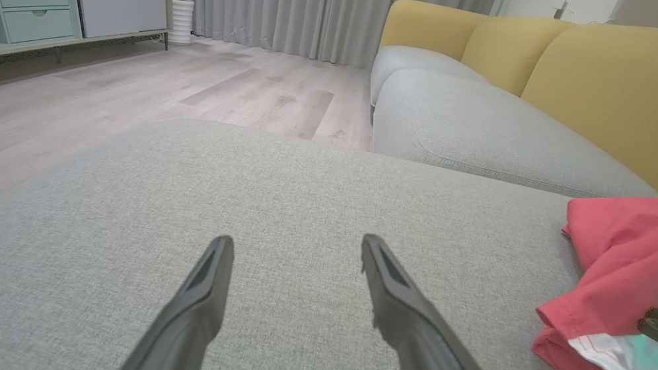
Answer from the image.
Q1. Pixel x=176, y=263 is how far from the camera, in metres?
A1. I'd say 0.21 m.

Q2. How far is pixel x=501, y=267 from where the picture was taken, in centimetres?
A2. 28 cm.

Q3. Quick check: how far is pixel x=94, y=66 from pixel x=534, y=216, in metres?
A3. About 2.37 m, straight-line.

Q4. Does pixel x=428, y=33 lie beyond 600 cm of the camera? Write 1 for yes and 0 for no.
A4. 0

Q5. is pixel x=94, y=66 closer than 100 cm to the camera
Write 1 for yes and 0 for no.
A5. 0

